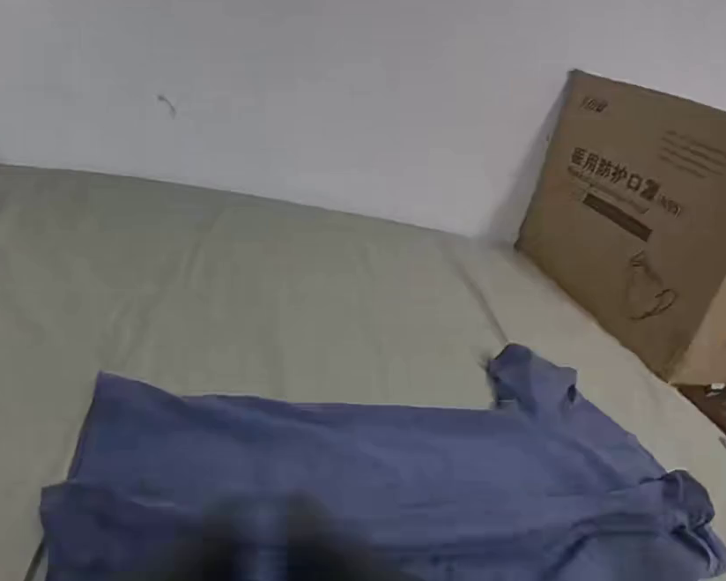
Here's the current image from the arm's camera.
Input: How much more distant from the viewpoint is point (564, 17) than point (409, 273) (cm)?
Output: roughly 19 cm
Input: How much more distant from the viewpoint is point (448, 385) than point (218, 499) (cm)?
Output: roughly 25 cm
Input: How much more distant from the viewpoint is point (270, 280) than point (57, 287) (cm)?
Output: roughly 18 cm
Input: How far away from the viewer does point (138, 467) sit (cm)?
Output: roughly 34 cm
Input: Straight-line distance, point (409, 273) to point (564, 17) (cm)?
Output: roughly 79 cm
